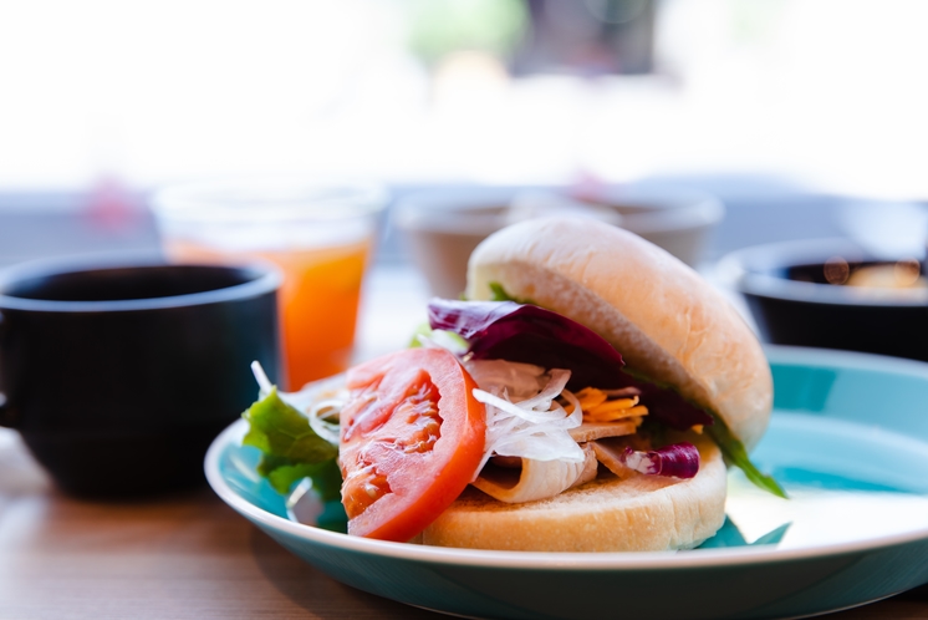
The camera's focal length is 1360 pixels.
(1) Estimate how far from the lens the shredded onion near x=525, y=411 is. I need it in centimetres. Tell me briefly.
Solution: Roughly 40.2 cm.
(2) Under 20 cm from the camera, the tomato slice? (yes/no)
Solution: No
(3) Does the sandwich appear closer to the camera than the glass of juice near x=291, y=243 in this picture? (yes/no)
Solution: Yes
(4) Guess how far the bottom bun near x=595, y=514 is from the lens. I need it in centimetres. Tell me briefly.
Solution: About 38.0 cm.
